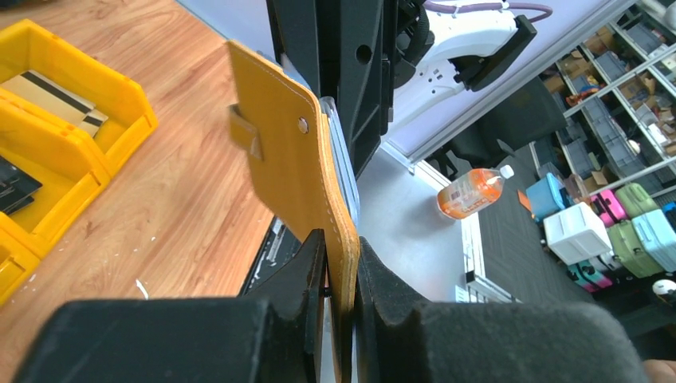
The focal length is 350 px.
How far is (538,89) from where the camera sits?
7.914 feet

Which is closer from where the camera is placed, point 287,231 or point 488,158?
point 287,231

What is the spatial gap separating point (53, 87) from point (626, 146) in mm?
5353

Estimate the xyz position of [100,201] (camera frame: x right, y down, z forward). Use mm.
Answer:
(-315, 8, 441)

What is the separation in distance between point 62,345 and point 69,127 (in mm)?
464

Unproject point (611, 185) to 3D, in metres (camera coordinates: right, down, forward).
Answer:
(3.084, -0.110, 3.932)

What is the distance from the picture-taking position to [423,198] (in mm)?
933

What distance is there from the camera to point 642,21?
4931 mm

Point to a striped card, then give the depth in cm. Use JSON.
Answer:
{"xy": [56, 91], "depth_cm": 46.3}

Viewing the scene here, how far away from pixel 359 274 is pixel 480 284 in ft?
2.807

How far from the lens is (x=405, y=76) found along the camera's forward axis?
330mm

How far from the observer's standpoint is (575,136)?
4828mm

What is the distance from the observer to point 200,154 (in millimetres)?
569

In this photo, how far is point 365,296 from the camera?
0.082 meters

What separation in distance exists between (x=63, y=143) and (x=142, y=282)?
18.4cm

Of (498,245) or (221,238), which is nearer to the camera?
(221,238)

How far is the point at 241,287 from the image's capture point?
0.500 metres

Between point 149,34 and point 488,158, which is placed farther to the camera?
point 488,158
